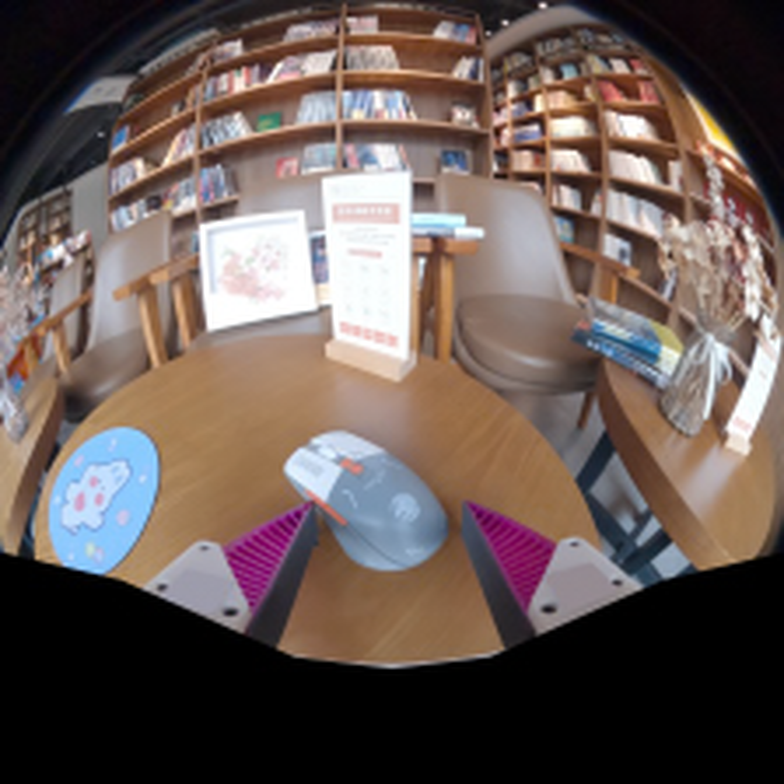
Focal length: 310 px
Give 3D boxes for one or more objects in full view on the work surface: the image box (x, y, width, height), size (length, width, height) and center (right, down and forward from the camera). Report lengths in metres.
- gray computer mouse: [284, 430, 164, 140]; [0.118, 0.061, 0.034]; [-0.019, 0.070, 0.195] m

